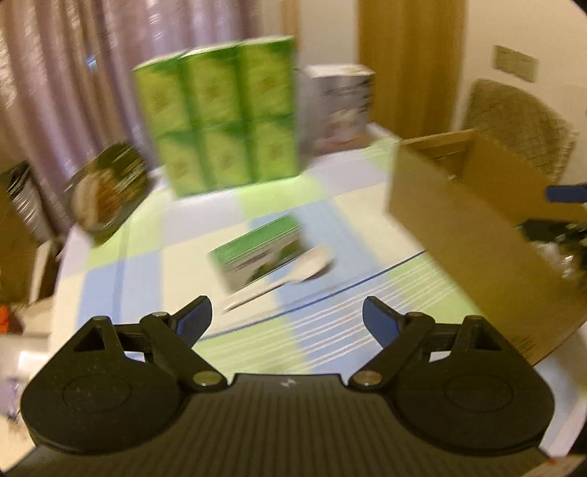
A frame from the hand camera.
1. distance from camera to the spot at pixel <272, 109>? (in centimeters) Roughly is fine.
Roughly 41 cm from the viewpoint.
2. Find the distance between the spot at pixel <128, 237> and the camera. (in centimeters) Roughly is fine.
It's about 41 cm away.
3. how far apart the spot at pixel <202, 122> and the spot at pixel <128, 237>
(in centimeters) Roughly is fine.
My estimate is 23 cm.
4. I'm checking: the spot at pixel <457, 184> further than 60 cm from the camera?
no
